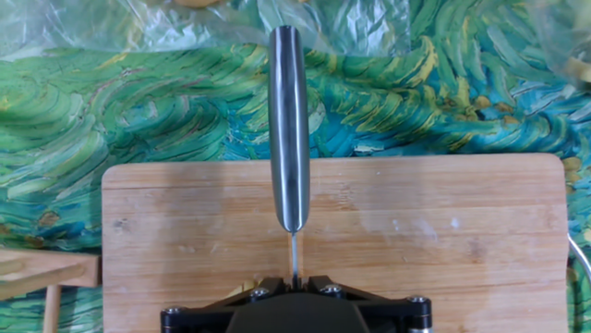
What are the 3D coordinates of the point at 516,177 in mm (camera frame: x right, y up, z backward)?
(149, 23, -249)

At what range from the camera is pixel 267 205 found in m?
0.23

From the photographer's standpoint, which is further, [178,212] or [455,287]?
[455,287]

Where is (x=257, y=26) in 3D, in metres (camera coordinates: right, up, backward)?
(-0.054, 0.139, -0.235)

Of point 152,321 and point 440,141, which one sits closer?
point 152,321

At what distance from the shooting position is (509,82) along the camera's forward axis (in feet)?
0.87

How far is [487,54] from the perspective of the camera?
0.26 meters

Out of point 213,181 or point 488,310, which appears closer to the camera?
point 213,181

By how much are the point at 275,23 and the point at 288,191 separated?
15.7cm

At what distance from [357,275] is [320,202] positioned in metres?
0.06

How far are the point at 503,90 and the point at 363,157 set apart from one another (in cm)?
13.6

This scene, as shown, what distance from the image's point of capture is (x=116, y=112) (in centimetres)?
22.6

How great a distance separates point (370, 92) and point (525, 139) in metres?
0.14

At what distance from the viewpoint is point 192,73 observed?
0.23 metres

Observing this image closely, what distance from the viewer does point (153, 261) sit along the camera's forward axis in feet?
0.73

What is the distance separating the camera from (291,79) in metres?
0.15

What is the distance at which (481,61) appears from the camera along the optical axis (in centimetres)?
26.3

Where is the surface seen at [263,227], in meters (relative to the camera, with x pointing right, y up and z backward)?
(-0.046, -0.017, -0.229)

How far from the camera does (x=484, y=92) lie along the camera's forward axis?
261 millimetres

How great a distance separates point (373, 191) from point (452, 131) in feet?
0.28

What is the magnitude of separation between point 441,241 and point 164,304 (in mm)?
211
